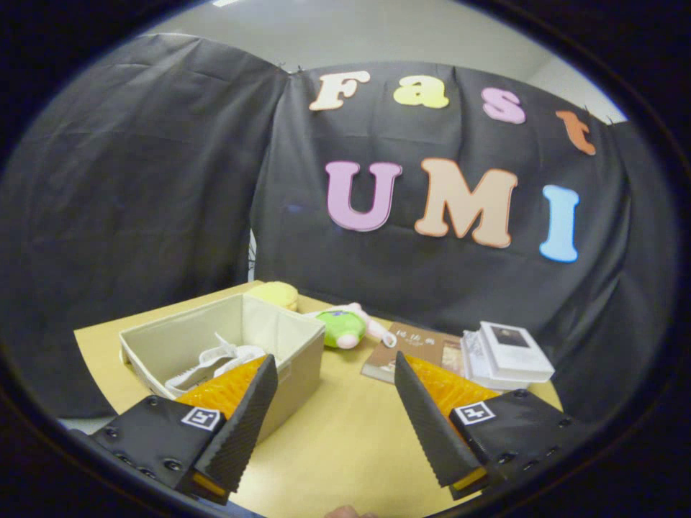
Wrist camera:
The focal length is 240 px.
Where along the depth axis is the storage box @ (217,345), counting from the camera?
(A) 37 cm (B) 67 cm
A
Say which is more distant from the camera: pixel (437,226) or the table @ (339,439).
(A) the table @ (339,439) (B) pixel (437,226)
B
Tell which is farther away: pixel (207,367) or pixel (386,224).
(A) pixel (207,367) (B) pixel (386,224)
B
